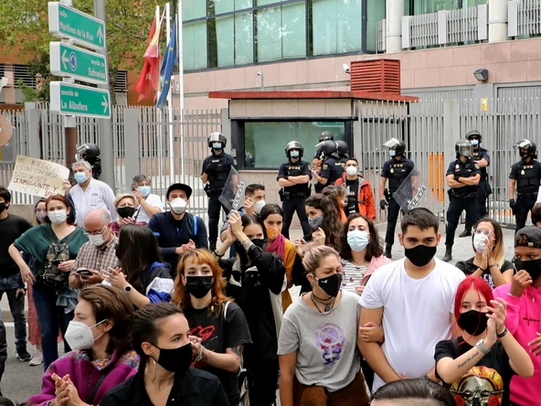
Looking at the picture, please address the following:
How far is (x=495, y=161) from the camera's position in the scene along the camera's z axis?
21.2 meters

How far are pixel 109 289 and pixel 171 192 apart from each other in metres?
5.26

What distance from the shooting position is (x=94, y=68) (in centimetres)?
1360

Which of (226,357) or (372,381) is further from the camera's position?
(372,381)

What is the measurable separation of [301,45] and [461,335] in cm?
2963

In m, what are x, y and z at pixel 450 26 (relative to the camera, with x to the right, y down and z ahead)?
(5.58, -5.50, 28.52)

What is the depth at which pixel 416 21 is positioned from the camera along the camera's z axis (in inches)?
1172

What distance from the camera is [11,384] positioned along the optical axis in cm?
1061

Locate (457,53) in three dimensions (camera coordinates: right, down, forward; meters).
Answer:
(5.66, -4.54, 27.74)

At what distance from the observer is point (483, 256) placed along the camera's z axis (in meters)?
6.39

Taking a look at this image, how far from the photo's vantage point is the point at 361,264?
780 cm

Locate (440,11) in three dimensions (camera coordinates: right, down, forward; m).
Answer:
(5.37, -6.05, 29.08)

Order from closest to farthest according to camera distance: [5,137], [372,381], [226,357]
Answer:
[226,357]
[372,381]
[5,137]

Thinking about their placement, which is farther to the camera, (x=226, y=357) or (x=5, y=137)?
(x=5, y=137)

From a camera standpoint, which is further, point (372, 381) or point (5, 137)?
point (5, 137)

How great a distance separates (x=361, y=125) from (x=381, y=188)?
1.63 metres

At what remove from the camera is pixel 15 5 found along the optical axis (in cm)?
4025

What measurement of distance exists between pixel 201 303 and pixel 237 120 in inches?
678

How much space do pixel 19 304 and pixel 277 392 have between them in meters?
5.04

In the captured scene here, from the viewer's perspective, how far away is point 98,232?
9.38 metres

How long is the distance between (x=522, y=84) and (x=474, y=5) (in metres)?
3.77

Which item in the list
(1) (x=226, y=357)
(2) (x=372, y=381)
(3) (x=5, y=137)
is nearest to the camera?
(1) (x=226, y=357)

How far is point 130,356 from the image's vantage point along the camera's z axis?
4.86 m
